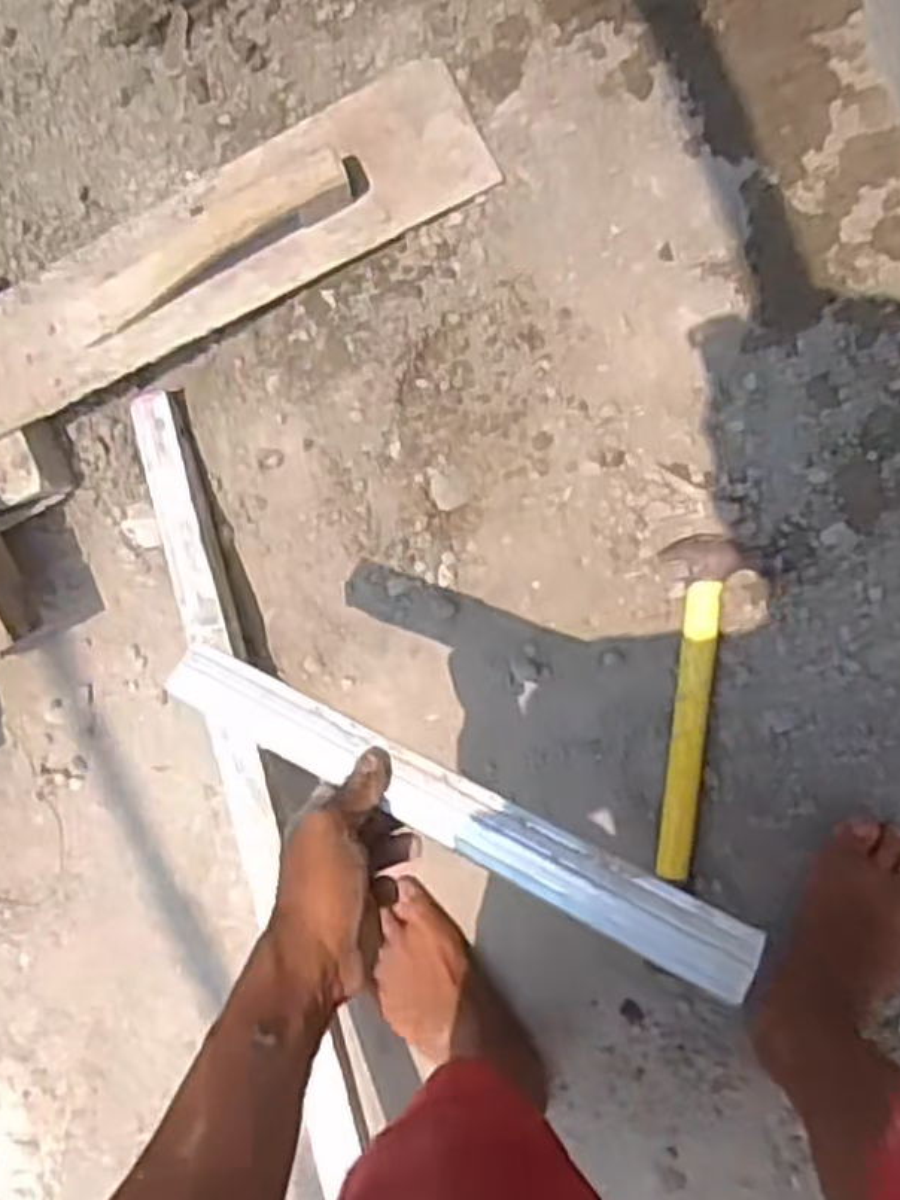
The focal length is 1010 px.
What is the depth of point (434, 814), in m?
0.532
